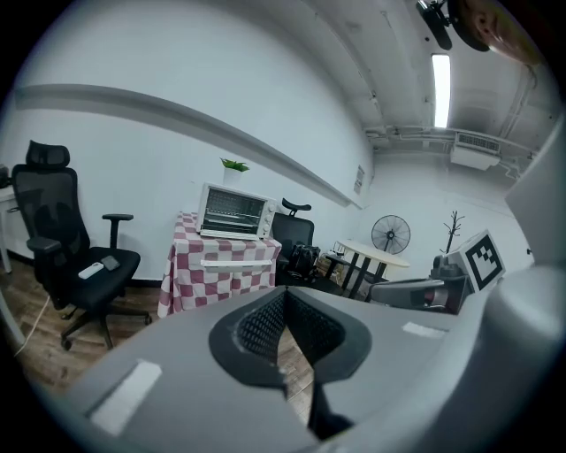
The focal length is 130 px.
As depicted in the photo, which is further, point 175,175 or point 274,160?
point 274,160

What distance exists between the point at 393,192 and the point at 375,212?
24.87 inches

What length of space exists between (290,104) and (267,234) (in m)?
1.292

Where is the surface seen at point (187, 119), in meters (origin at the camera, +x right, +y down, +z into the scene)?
(-0.716, -0.798, 0.711)

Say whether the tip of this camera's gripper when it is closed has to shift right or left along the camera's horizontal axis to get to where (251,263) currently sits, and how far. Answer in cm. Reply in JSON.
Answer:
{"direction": "left", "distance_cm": 15.2}

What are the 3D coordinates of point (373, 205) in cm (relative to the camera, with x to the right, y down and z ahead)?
(214.1, -46.7, 280.8)

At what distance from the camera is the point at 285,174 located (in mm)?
1435

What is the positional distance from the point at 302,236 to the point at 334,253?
1.359 metres

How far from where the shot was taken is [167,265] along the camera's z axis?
44.1cm

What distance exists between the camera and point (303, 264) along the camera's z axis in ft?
3.326

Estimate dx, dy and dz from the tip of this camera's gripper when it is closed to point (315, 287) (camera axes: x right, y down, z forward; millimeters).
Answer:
(230, 417, 822)

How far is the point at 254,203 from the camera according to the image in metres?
0.869

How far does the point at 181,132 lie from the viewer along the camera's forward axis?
0.720 meters

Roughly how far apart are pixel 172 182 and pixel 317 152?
151.8 centimetres

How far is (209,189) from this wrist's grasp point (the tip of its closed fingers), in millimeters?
621

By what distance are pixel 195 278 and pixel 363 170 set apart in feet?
10.454

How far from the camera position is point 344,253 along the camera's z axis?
2.620 m

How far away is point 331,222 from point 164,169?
2348 mm

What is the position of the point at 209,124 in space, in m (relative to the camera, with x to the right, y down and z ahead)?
(-0.584, -0.795, 0.820)

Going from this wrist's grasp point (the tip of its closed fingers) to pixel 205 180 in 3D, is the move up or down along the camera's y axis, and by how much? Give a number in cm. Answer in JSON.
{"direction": "up", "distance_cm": 41.4}

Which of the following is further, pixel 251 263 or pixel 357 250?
pixel 357 250

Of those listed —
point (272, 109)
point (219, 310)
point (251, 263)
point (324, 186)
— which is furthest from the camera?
point (324, 186)

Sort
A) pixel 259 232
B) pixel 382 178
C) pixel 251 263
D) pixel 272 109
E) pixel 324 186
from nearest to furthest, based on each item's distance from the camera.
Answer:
pixel 251 263 → pixel 259 232 → pixel 272 109 → pixel 324 186 → pixel 382 178

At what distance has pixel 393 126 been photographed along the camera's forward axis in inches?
65.19

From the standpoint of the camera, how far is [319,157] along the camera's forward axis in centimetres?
151.2

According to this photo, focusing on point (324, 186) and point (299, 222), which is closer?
point (299, 222)

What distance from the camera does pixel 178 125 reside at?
68.5 cm
